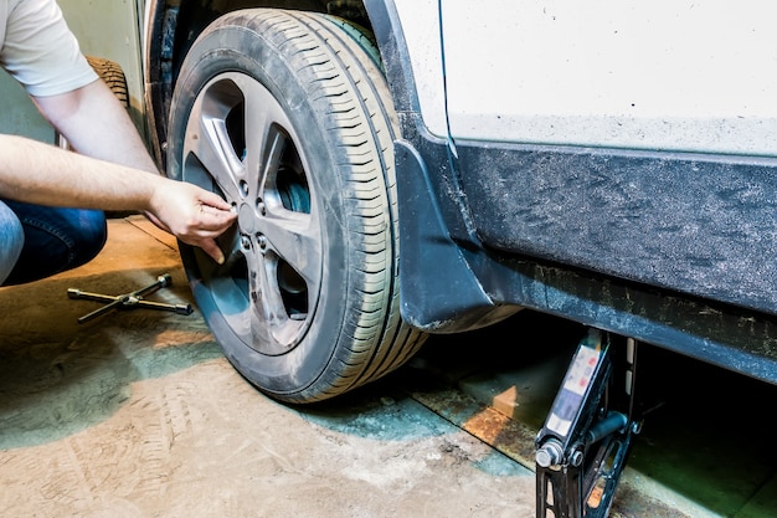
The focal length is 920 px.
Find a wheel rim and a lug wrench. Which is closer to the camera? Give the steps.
Wheel rim: at (264, 209), depth ~ 170.2 cm
Lug wrench: at (129, 299), depth ~ 223.4 cm
Depths: 170.2 < 223.4
Closer: wheel rim
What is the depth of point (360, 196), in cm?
148.4
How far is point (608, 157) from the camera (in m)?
1.183
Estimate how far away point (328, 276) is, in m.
1.559
